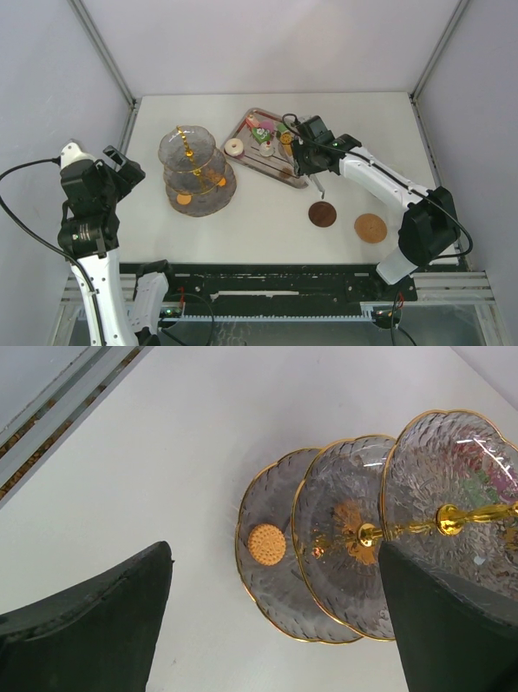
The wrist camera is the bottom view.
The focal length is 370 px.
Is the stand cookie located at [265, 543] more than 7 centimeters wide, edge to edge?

No

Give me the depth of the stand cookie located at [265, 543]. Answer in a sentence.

Along the camera's viewing axis, the stand cookie located at [265, 543] is 44.6 centimeters out.

